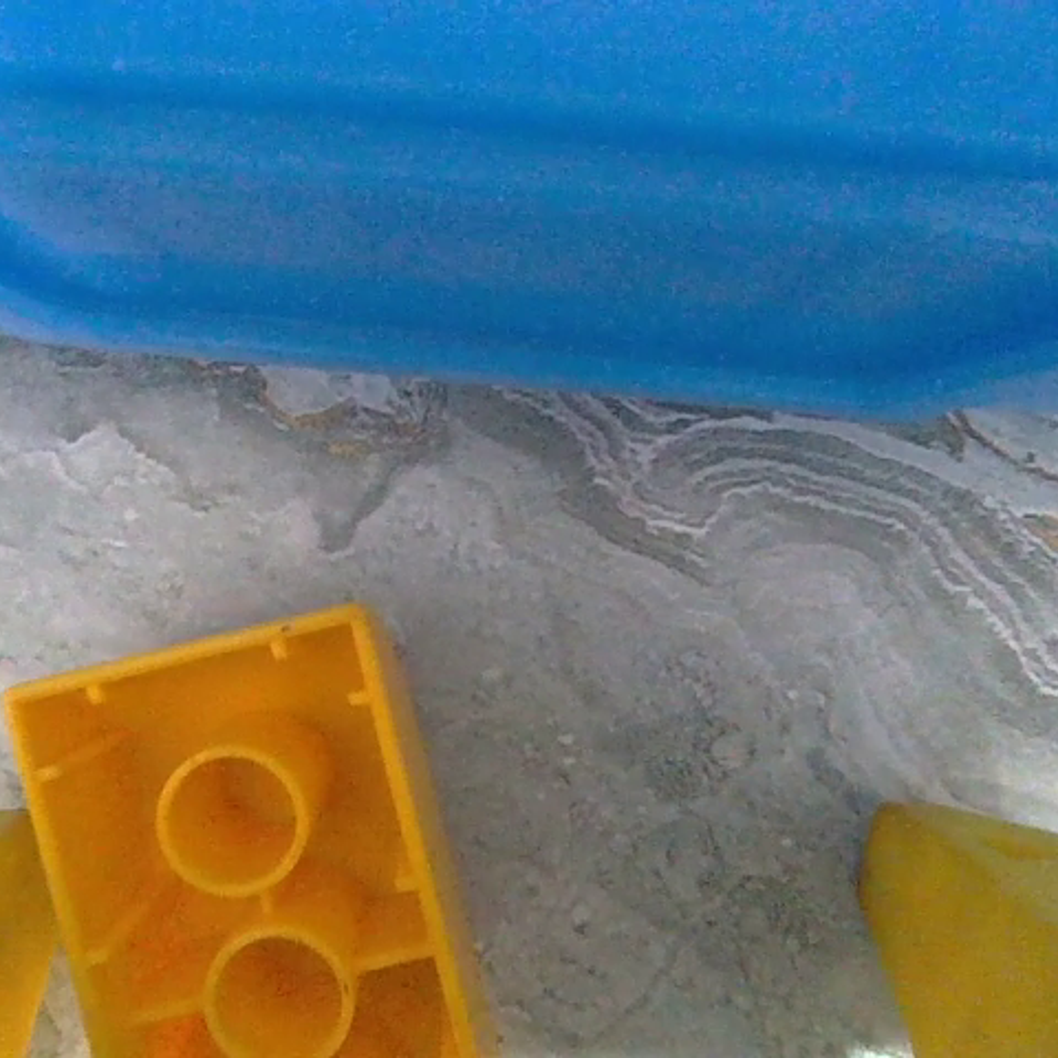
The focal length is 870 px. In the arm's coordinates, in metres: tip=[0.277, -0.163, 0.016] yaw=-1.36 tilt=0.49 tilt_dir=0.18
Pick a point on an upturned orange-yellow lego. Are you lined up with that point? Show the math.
Upturned orange-yellow lego: at (250, 849)
Going straight down, the gripper lands at: (459, 855)
Offset right in the picture ≈ -0.018 m
Offset up in the picture ≈ 0.005 m
Picture right, in the arm's axes = (cos(yaw), sin(yaw)) = (cos(-1.36), sin(-1.36)) = (0.209, -0.978)
Picture up, in the arm's axes = (-sin(yaw), cos(yaw)) = (0.978, 0.209)
Move = offset right × picture right + offset up × picture up = -0.018 × (0.209, -0.978) + 0.005 × (0.978, 0.209) = (0.001, 0.019) m
Goal = tip + move = (0.277, -0.163) + (0.001, 0.019) = (0.278, -0.144) m
Distance to move = √(0.001² + 0.019²) = 0.019 m
Lined up (within 0.02 m)? 0.019 < 0.02, so yes
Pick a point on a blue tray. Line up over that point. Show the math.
Blue tray: at (437, 199)
Going straight down, the gripper lands at: (459, 855)
Offset right in the picture ≈ -0.002 m
Offset up in the picture ≈ 0.048 m
Picture right, in the arm's axes = (cos(yaw), sin(yaw)) = (cos(-1.36), sin(-1.36)) = (0.209, -0.978)
Picture up, in the arm's axes = (-sin(yaw), cos(yaw)) = (0.978, 0.209)
Move = offset right × picture right + offset up × picture up = -0.002 × (0.209, -0.978) + 0.048 × (0.978, 0.209) = (0.047, 0.012) m
Goal = tip + move = (0.277, -0.163) + (0.047, 0.012) = (0.324, -0.151) m
Distance to move = √(0.047² + 0.012²) = 0.049 m
Already lined up (within 0.02 m)? 0.049 ≥ 0.02, so no
